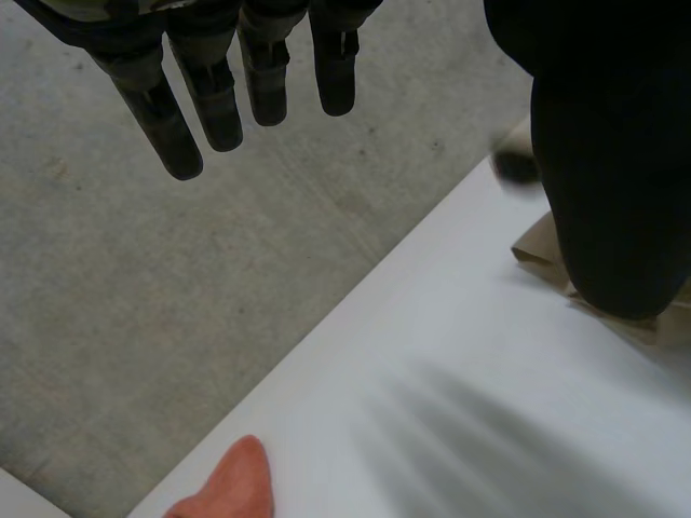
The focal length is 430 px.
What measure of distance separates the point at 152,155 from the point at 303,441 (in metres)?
0.438

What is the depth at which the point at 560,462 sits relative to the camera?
0.220m

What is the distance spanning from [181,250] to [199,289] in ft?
0.203

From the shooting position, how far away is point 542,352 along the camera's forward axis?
288 mm

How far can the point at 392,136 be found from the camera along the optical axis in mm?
698

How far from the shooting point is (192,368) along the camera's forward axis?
2.056ft

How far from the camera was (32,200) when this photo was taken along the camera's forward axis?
0.553 meters

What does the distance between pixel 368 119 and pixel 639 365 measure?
0.552m

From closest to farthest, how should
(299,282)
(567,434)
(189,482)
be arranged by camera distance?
1. (567,434)
2. (189,482)
3. (299,282)

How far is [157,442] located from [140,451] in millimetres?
24

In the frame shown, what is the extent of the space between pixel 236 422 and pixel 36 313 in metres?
0.306

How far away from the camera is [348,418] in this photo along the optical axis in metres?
0.390

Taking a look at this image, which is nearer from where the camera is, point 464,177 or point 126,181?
point 126,181

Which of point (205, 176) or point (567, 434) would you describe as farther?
point (205, 176)

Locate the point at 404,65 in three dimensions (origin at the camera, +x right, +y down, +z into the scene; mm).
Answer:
(95, -326, 697)

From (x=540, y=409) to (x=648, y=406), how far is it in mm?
58

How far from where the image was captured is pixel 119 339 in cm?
59.4

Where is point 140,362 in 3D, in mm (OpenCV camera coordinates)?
(-295, 143, 605)

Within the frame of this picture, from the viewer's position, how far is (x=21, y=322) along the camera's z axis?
0.558 metres

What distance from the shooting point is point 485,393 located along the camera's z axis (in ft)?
0.970

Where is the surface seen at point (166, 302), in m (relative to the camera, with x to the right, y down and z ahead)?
(-0.260, 0.058, 0.610)

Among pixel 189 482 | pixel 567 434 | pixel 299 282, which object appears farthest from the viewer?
pixel 299 282

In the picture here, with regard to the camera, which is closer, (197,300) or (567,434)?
(567,434)
